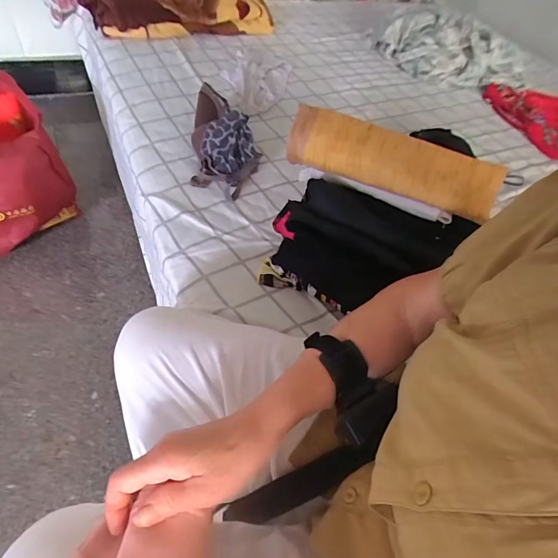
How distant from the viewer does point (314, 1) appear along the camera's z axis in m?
1.45

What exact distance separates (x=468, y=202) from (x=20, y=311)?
99.2 centimetres

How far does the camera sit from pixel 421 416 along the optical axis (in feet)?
0.81

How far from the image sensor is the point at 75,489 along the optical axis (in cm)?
71.8

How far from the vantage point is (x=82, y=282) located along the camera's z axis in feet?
3.31

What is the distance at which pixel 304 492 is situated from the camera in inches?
14.27

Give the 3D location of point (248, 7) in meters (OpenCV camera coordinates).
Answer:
(-0.088, -0.783, 1.097)

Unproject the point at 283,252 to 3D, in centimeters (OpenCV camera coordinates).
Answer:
(0.7, -3.9, 56.3)

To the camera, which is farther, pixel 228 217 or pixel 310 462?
pixel 228 217

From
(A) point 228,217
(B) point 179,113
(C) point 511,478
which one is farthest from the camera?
(B) point 179,113

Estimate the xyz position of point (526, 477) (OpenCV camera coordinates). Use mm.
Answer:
(114, 91, 175)

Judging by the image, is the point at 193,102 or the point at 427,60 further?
the point at 427,60

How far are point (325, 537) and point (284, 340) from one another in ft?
0.64

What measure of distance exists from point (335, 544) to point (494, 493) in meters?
0.18

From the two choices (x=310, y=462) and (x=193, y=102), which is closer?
(x=310, y=462)

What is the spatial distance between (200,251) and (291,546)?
0.41m

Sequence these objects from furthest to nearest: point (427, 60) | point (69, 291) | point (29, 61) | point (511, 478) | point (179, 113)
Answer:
point (29, 61) > point (427, 60) > point (69, 291) > point (179, 113) > point (511, 478)

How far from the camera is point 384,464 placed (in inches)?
10.08

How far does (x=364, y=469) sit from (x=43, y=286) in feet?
3.11

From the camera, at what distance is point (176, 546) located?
0.28 m

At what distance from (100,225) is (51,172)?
0.644 ft

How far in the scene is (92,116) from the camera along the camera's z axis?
5.488 feet

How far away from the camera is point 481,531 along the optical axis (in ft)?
0.61
